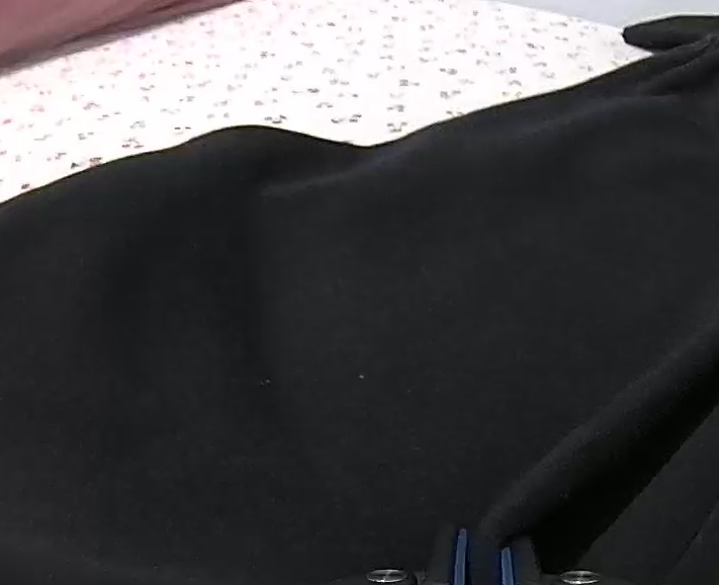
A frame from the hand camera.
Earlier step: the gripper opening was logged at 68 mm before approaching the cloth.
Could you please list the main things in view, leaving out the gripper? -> Black cloth, printed white fabric, pinkish-red item
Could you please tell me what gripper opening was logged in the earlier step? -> 68 mm
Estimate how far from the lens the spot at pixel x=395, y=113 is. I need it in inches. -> 15.8
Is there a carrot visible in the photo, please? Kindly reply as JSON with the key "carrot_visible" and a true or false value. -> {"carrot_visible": false}
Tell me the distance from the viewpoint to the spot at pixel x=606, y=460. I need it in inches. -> 6.0
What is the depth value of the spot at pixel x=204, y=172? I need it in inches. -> 9.8
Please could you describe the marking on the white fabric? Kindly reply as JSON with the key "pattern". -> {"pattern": "small scattered reddish and dark print"}
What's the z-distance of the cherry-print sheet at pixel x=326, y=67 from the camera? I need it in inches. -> 20.1
